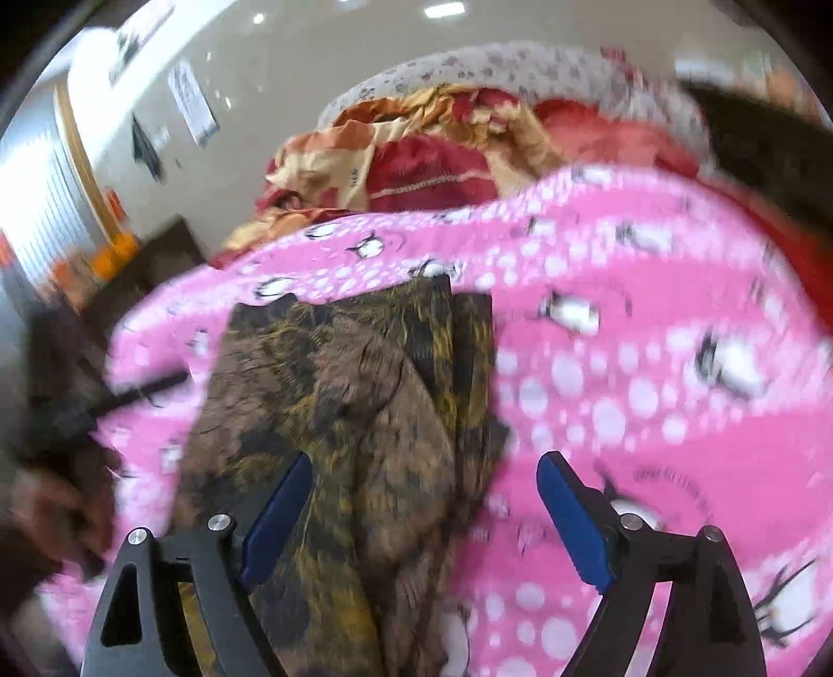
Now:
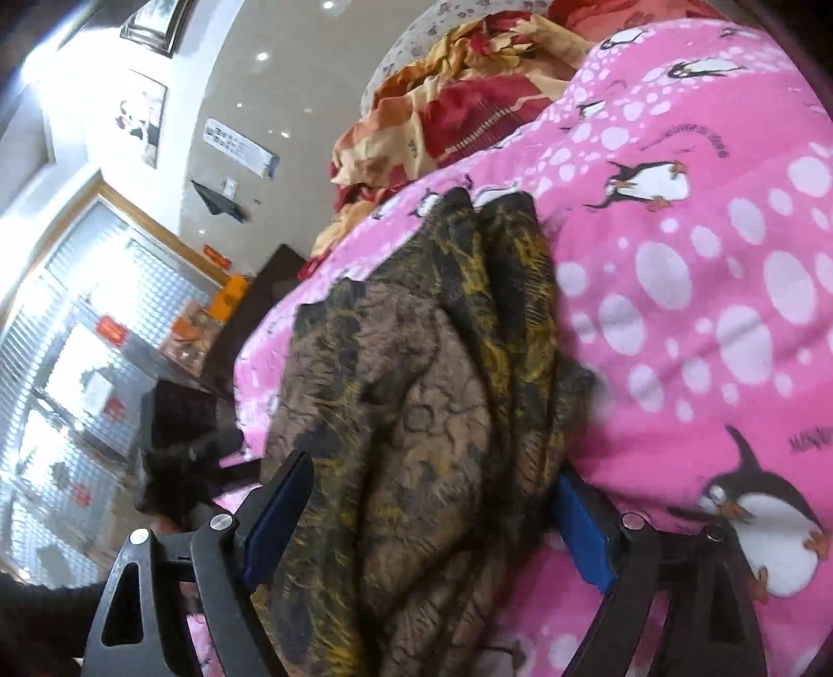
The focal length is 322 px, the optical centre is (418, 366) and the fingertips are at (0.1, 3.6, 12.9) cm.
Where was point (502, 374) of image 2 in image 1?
[452, 417]
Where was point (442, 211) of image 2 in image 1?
[428, 287]
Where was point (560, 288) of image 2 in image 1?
[496, 367]
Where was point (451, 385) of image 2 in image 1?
[415, 418]
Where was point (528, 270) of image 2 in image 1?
[478, 350]
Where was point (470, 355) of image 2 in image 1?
[432, 401]
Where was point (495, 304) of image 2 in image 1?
[453, 368]
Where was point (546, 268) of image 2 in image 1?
[490, 352]
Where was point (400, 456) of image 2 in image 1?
[377, 463]
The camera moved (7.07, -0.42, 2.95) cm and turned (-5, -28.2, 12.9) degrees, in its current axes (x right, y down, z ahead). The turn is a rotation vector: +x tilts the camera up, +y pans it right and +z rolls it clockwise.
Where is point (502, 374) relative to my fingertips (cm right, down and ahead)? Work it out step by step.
In image 1: (452, 417)
Lens distortion: small
With the camera's turn undone = (452, 417) rotated by (5, 28.2, -12.9) degrees = (645, 365)
Parallax in x = 645 − 502 = 143 px
Pixels from centre = 645 − 418 = 227 px
Depth = (focal length × move right − pixels from centre × move ahead) ÷ parallax = (322 × 7.07 − 227 × 2.95) ÷ 143 = (2276.54 − 669.65) ÷ 143 = 1606.89 ÷ 143 = 11.2 cm
Right of the camera = (x − centre x) × depth ÷ focal length = (502 − 418) × 11.2 ÷ 322 = 2.9 cm
Down from the camera = (y − centre y) × depth ÷ focal length = (374 − 366) × 11.2 ÷ 322 = 0.3 cm
From the fingertips = (right, down, depth) − fingertips = (2.9, 0.3, 11.2) − (0.1, 3.6, 12.9) = (2.8, -3.3, -1.7) cm
If I closed now, would that point be between the fingertips? no
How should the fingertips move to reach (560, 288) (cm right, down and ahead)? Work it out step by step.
In image 1: (496, 367)
Lens distortion: too large to triangulate
Estimated depth ≈ 11.4 cm
Right of the camera ≈ 5.6 cm
Down from the camera ≈ -3.0 cm
From the fingertips = (right, down, depth) − fingertips = (5.6, -3.0, 11.4) − (0.1, 3.6, 12.9) = (5.5, -6.6, -1.5) cm
If I closed now, would that point be between the fingertips? no
